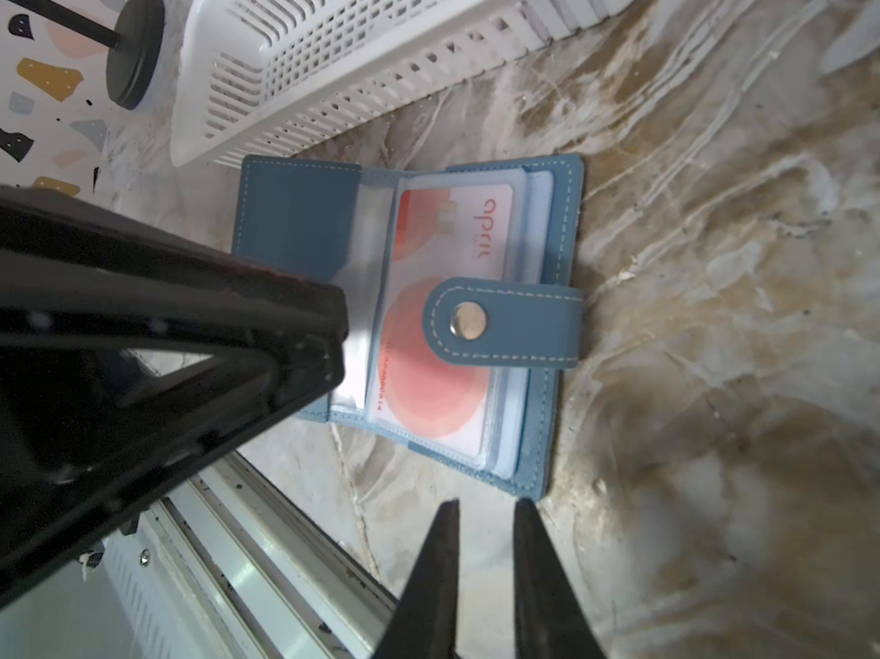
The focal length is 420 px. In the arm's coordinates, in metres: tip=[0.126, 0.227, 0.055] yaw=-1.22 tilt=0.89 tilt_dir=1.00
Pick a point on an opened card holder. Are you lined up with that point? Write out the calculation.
Opened card holder: at (286, 219)
Where the gripper would land if it went straight down: (562, 484)
Gap right in the picture ≈ -0.101 m
Gap up in the picture ≈ 0.090 m
Picture right, in the arm's axes = (cos(yaw), sin(yaw)) = (cos(-1.22), sin(-1.22)) = (0.344, -0.939)
Picture up, in the arm's axes = (-sin(yaw), cos(yaw)) = (0.939, 0.344)
Move = gap right × picture right + gap up × picture up = -0.101 × (0.344, -0.939) + 0.090 × (0.939, 0.344) = (0.050, 0.126) m
Goal = tip + move = (0.126, 0.227) + (0.050, 0.126) = (0.176, 0.353) m
Distance to move = √(0.050² + 0.126²) = 0.136 m
Lined up (within 0.02 m)? 0.136 ≥ 0.02, so no
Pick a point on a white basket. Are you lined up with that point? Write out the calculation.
White basket: at (351, 14)
Where the gripper would land if it went straight down: (562, 484)
Gap right in the picture ≈ -0.109 m
Gap up in the picture ≈ 0.209 m
Picture right, in the arm's axes = (cos(yaw), sin(yaw)) = (cos(-1.22), sin(-1.22)) = (0.344, -0.939)
Picture up, in the arm's axes = (-sin(yaw), cos(yaw)) = (0.939, 0.344)
Move = gap right × picture right + gap up × picture up = -0.109 × (0.344, -0.939) + 0.209 × (0.939, 0.344) = (0.159, 0.174) m
Goal = tip + move = (0.126, 0.227) + (0.159, 0.174) = (0.285, 0.401) m
Distance to move = √(0.159² + 0.174²) = 0.236 m
Lined up (within 0.02 m)? 0.236 ≥ 0.02, so no
